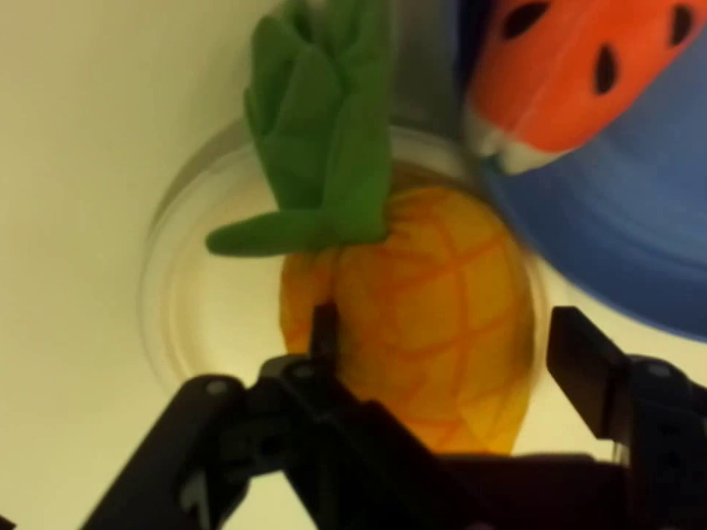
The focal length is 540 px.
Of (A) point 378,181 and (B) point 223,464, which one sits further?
(A) point 378,181

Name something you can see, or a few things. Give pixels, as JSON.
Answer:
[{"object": "clear dish", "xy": [214, 310]}]

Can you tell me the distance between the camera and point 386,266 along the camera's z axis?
0.497 feet

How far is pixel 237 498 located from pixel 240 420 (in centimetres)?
1.9

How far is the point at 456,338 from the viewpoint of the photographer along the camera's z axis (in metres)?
0.15

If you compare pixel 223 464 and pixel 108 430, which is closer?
pixel 223 464

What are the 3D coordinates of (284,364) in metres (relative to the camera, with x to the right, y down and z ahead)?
(-0.016, 0.023, 0.126)

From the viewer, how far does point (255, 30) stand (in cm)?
17.1

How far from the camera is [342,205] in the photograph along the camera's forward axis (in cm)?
15.1

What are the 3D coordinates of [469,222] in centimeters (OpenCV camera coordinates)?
(3.5, -1.3, 16.3)

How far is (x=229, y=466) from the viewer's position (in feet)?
0.37

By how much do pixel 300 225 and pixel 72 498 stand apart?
0.26 meters

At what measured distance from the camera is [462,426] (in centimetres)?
15.4

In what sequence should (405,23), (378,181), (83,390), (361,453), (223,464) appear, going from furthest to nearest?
(83,390), (405,23), (378,181), (223,464), (361,453)

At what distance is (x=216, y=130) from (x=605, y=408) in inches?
6.11

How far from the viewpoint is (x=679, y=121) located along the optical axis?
187 mm

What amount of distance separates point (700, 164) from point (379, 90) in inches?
4.87

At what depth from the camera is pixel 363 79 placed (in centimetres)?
15.0
